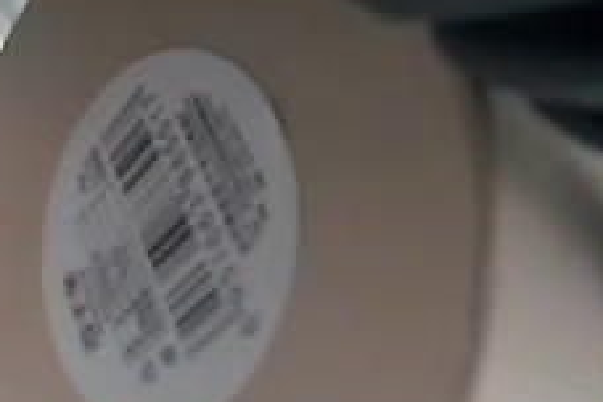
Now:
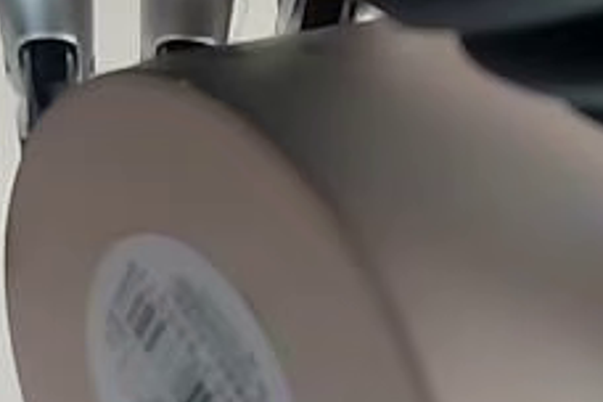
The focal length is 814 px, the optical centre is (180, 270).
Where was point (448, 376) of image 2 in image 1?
moved
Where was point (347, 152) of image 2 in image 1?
moved
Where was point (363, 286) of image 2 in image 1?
moved
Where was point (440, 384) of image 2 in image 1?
moved
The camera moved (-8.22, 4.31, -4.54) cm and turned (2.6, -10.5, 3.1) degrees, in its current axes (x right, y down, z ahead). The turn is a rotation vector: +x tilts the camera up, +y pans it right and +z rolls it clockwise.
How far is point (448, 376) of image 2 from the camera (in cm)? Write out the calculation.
Match in image 1: it moved, so can't triangulate
Depth by eye ≈ 7.5 cm
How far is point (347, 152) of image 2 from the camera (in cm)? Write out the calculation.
Match in image 1: it moved, so can't triangulate
Depth by eye ≈ 7.9 cm
